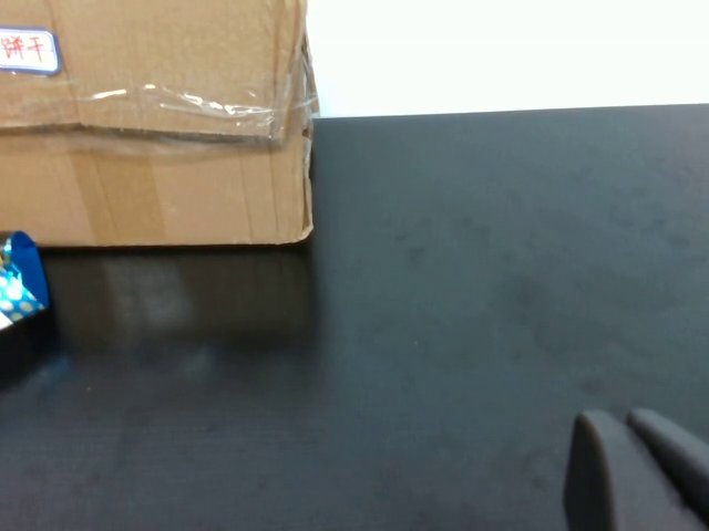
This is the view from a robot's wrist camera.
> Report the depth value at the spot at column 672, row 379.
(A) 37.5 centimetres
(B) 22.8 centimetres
A
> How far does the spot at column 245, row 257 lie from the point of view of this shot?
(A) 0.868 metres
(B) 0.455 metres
B
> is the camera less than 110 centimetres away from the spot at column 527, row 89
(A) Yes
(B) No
A
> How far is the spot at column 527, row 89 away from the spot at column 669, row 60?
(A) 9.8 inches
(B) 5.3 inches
B
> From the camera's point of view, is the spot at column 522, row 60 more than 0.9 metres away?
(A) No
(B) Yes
A
